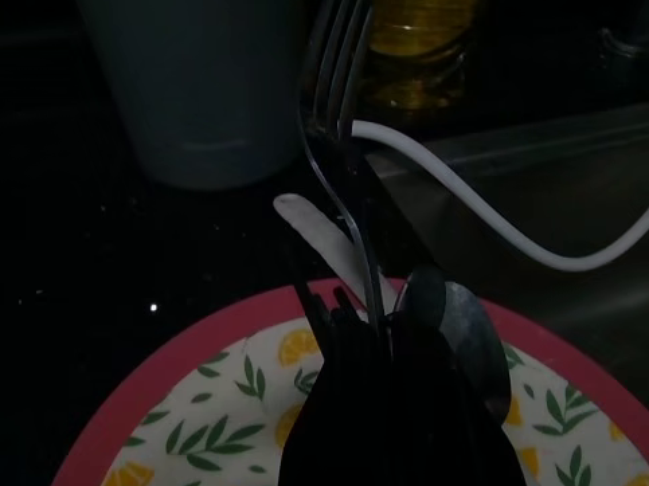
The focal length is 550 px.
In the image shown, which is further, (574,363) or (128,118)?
(128,118)

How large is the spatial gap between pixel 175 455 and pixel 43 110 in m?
0.27

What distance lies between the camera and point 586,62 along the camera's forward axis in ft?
1.43

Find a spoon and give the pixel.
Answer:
(448, 322)

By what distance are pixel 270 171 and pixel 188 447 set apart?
0.542 feet

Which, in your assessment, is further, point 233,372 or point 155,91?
point 155,91

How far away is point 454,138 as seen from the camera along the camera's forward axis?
384 mm

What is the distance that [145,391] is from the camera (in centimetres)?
20.7

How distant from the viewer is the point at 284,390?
0.21 metres

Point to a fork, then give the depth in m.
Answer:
(340,141), 0.127 m

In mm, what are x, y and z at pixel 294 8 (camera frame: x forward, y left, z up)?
(271, 14, 115)

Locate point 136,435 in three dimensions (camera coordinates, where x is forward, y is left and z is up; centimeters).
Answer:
(19.8, 6.9, -7.0)

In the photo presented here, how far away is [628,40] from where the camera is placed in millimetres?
437

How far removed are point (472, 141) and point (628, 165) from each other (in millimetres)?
148

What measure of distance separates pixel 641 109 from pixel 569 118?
6.5 cm

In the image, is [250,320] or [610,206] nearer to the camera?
[250,320]

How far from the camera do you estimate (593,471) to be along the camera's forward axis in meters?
0.19

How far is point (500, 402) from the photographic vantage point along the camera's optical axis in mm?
207

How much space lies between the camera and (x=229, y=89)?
0.27 metres
